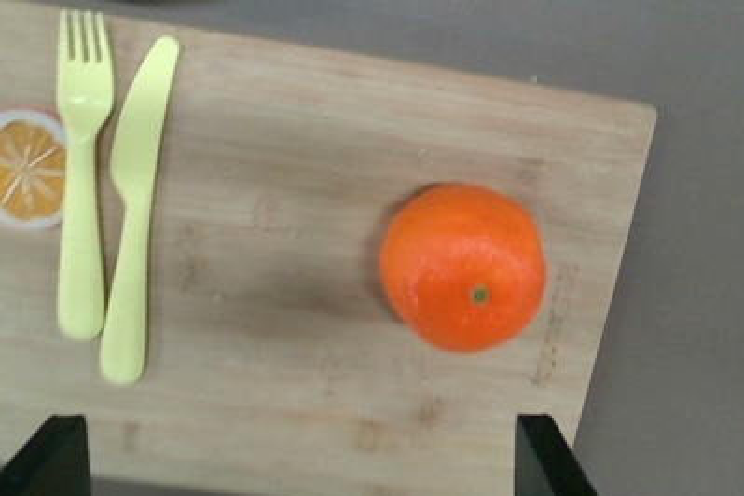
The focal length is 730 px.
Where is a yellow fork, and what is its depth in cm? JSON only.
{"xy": [84, 47], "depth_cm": 33.2}
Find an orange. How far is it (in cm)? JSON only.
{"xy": [461, 250], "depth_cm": 30.2}
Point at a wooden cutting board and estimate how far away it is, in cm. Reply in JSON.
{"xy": [288, 390], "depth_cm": 37.3}
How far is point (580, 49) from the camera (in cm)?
35.5
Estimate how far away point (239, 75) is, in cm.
33.7
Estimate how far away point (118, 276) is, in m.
0.352
